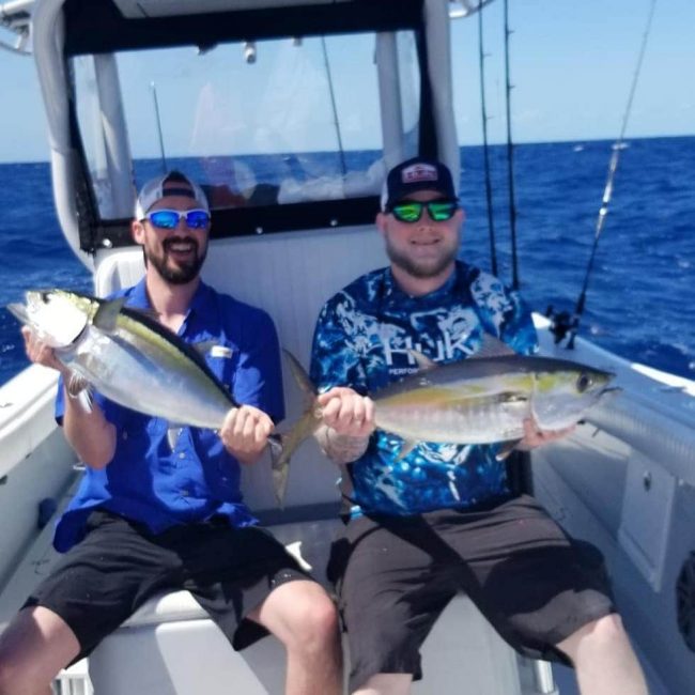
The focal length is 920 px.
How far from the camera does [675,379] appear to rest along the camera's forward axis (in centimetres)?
340

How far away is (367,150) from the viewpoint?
362cm

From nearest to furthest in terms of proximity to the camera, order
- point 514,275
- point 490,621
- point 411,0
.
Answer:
point 490,621
point 411,0
point 514,275

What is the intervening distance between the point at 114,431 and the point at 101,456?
9 cm

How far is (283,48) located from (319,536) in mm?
1815

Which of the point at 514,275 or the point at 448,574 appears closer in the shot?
the point at 448,574

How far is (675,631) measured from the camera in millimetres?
2854

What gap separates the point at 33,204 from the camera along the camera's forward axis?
822 inches

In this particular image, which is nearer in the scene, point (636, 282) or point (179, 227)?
point (179, 227)

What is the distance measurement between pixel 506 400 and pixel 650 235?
1122 centimetres

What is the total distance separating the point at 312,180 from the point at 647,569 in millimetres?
1854

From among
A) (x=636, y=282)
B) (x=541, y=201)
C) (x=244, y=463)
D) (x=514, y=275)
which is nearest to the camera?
(x=244, y=463)

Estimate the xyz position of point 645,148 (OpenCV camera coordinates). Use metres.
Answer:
(12.59, -8.43, 38.94)

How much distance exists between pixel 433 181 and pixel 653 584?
1.44 m

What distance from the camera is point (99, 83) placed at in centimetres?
352

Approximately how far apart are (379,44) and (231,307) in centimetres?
128

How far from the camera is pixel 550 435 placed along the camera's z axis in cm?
231

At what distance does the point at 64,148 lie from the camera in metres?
3.41

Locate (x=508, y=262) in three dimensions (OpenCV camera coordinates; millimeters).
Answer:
(1895, -1001, 10844)

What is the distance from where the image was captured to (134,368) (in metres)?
2.26

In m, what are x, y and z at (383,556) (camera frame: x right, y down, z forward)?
(0.10, 0.57, 2.50)

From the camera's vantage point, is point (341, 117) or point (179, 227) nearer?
point (179, 227)

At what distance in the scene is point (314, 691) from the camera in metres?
2.29
